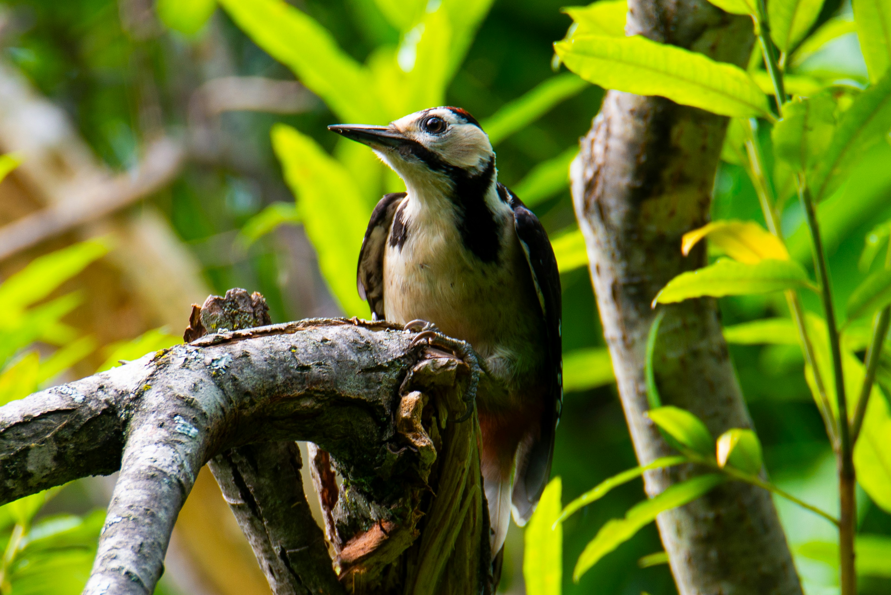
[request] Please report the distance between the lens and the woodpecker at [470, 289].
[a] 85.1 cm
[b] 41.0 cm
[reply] b
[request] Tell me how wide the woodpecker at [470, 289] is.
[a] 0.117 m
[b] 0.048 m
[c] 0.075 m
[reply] c
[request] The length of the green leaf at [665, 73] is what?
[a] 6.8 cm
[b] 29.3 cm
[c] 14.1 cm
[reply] a
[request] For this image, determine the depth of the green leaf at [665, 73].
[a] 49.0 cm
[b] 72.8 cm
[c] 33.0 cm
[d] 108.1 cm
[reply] c
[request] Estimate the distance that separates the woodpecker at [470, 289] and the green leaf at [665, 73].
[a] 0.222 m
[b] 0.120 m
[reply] b
